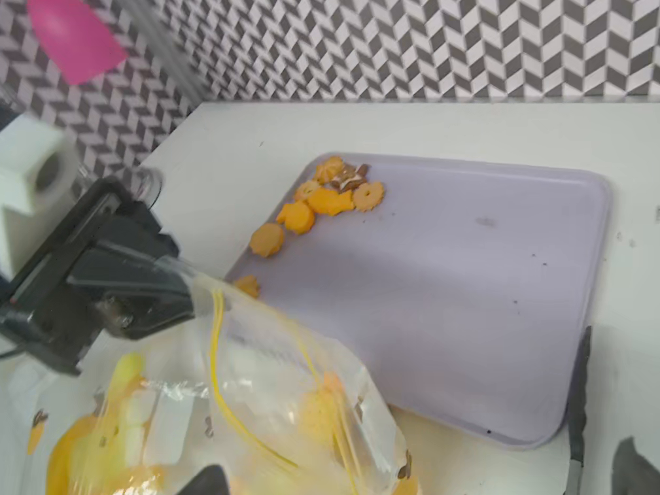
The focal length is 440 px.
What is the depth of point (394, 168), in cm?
54.0
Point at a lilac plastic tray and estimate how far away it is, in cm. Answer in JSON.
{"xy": [449, 280], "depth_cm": 41.2}
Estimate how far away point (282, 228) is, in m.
0.52
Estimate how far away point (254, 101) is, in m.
0.81
